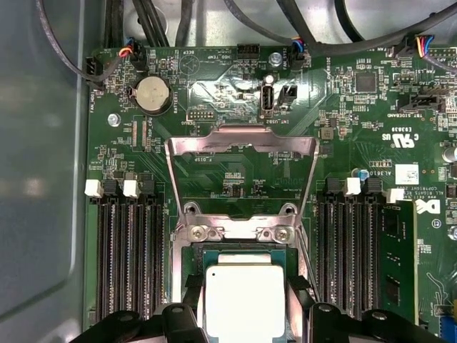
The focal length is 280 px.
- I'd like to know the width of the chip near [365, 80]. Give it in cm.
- 1.1 centimeters
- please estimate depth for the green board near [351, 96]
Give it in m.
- 0.162 meters
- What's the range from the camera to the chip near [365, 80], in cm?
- 16.2 centimeters
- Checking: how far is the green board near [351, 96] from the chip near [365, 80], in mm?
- 12 millimeters
